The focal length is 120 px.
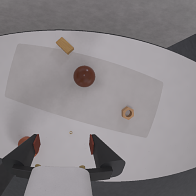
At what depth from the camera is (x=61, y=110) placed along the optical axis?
377mm

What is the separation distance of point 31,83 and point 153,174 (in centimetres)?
67.9

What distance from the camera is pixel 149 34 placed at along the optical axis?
34.56 inches

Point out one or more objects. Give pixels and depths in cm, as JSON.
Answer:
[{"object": "block", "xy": [65, 45], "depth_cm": 34.1}, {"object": "ball", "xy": [84, 76], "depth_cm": 31.1}, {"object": "nut", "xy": [130, 114], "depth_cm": 39.2}]

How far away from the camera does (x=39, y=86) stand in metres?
0.363

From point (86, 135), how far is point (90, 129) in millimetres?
29

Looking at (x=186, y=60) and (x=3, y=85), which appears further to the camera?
(x=186, y=60)

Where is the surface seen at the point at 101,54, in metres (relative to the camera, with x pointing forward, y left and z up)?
(0.378, -0.017, 0.148)

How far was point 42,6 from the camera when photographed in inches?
21.88

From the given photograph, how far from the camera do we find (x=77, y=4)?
571 mm

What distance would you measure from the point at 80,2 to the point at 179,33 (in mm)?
793

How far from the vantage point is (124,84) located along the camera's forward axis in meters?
0.393

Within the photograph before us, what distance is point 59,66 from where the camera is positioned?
14.37 inches

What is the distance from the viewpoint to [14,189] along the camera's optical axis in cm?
100.6

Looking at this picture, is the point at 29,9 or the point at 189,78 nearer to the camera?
the point at 189,78

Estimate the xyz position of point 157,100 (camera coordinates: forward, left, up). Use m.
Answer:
(0.411, -0.230, -0.008)

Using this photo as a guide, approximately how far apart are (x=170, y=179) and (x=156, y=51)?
1.848 metres

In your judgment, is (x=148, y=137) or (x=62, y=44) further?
(x=148, y=137)
